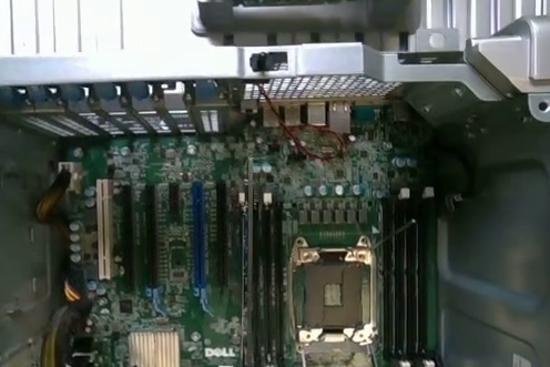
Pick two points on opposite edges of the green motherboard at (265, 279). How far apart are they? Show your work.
Real span: about 30.3 cm
Edges: (87, 291), (431, 269)
Span in pixels = sqrt((431 - 87)^2 + (291 - 269)^2) = 345 px
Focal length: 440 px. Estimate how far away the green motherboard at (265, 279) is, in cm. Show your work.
Distance = focal length * real span / span in pixels = 440 * 30.3 / 345 = 38.6 cm
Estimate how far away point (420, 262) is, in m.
0.379
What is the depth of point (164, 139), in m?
0.385
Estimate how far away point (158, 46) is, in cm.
40.1
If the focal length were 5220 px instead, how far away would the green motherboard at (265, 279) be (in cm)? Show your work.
Distance = focal length * real span / span in pixels = 5220 * 30.3 / 345 = 458.5 cm
